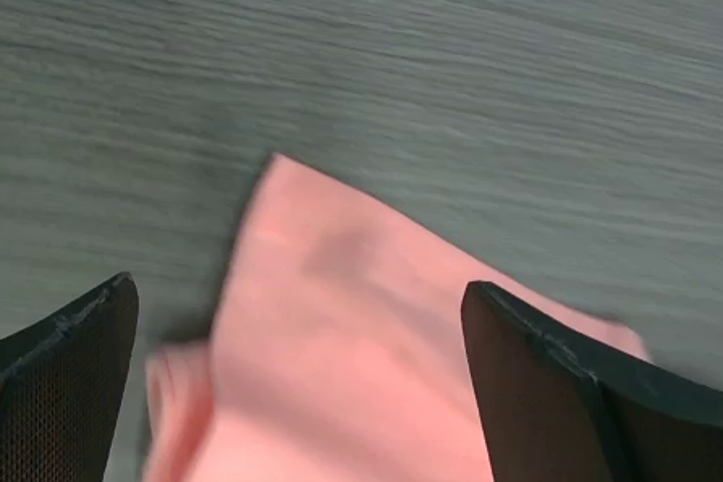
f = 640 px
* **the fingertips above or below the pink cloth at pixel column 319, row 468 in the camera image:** Above.
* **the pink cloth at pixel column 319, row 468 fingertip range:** 0.09 m.
